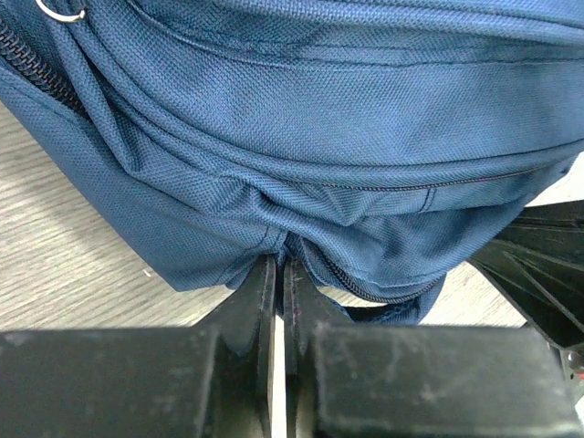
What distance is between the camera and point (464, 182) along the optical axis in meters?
0.15

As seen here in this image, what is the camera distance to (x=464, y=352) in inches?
1.32

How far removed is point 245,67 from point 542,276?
0.15 meters

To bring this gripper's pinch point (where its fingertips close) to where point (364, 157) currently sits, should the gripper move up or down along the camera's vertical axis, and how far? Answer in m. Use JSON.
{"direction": "up", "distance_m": 0.039}

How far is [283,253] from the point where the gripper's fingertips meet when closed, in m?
0.007

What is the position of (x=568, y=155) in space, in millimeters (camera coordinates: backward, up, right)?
(-160, 26, 112)

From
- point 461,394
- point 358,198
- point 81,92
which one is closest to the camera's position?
point 461,394

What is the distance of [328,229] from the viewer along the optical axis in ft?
0.46

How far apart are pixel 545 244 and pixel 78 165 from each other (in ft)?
0.59

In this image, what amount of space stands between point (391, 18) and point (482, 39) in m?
0.04

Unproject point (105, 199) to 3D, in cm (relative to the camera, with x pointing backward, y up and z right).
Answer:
(-13.5, 0.7, -6.5)

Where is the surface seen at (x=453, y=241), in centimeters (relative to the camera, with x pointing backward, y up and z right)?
(-16.3, -0.9, 6.6)

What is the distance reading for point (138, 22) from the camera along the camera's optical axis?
0.362ft

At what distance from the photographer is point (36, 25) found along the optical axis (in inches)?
4.63

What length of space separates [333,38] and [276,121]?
0.03 metres

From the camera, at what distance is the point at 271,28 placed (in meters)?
0.11

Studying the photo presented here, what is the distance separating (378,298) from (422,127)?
0.07m

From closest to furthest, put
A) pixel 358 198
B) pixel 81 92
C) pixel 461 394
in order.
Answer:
pixel 461 394 → pixel 81 92 → pixel 358 198

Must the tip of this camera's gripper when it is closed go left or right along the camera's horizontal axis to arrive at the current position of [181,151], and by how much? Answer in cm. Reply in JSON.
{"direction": "left", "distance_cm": 2.9}

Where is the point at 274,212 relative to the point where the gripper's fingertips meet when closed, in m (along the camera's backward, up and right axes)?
(0.016, 0.021, 0.000)

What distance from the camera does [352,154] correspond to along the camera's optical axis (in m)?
0.13

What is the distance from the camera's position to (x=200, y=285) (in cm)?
15.0

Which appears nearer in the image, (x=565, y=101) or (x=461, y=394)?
(x=461, y=394)

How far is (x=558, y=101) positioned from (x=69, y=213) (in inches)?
7.43

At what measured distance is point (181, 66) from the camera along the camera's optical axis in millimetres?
114

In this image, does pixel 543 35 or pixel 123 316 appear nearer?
pixel 543 35
